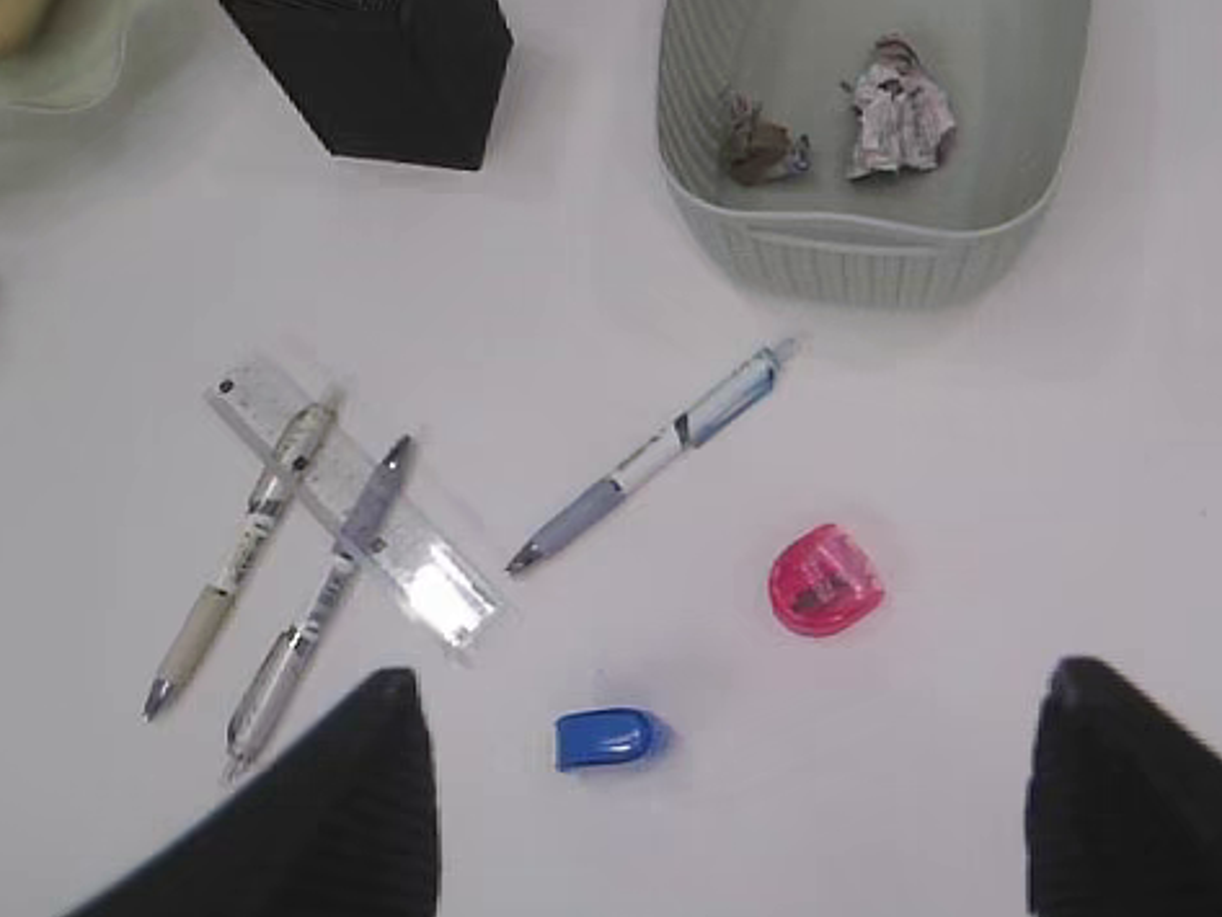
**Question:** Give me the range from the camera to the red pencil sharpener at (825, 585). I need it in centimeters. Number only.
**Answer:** 48.0

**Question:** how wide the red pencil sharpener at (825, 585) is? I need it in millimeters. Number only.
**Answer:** 40

